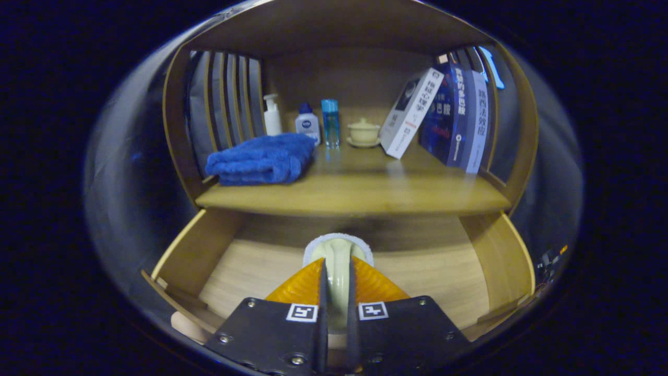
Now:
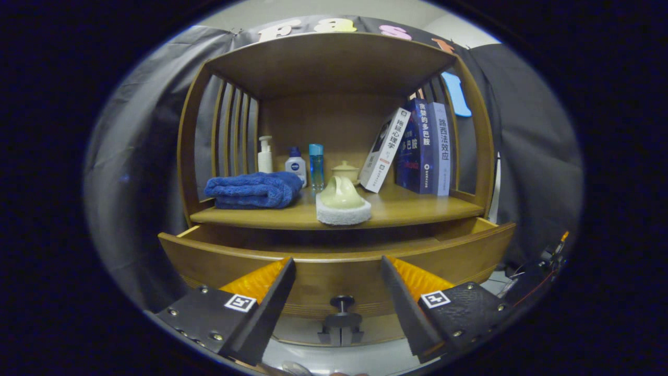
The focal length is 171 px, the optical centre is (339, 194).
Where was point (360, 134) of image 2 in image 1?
[381, 89]
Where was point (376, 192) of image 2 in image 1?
[398, 158]
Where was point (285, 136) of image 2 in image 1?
[294, 91]
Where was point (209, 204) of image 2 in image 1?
[213, 182]
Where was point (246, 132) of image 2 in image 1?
[247, 93]
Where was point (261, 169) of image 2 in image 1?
[268, 128]
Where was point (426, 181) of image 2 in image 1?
[456, 153]
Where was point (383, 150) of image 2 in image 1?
[410, 112]
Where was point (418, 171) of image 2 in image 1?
[448, 141]
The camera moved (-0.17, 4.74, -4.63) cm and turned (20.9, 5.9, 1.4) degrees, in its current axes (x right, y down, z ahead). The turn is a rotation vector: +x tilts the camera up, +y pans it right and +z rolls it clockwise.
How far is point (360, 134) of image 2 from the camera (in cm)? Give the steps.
In image 1: (381, 89)
Lens distortion: too large to triangulate
Depth by eye ≈ 53.7 cm
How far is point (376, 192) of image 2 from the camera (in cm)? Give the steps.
In image 1: (398, 158)
Lens distortion: too large to triangulate
Depth by eye ≈ 40.1 cm
